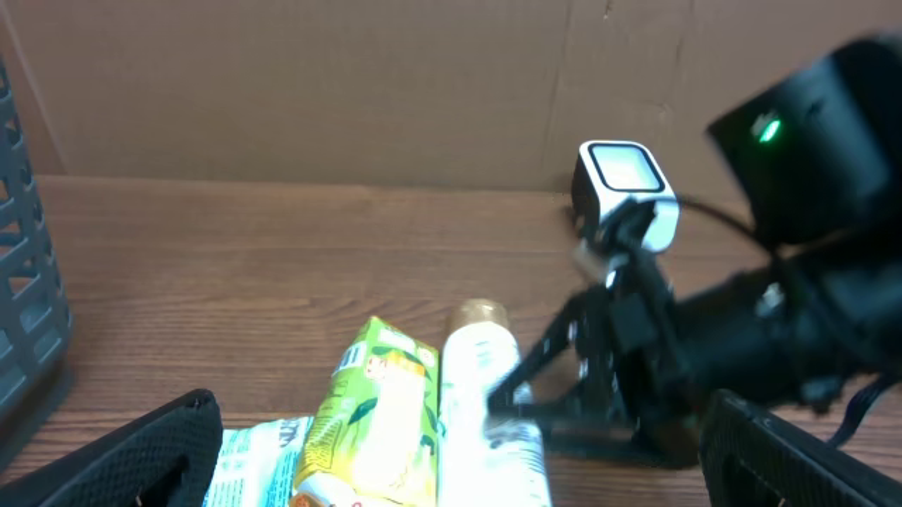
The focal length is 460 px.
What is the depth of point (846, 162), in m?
0.150
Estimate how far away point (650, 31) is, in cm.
54.2
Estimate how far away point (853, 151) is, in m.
0.149
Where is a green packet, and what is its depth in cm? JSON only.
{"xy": [368, 465], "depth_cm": 22.2}
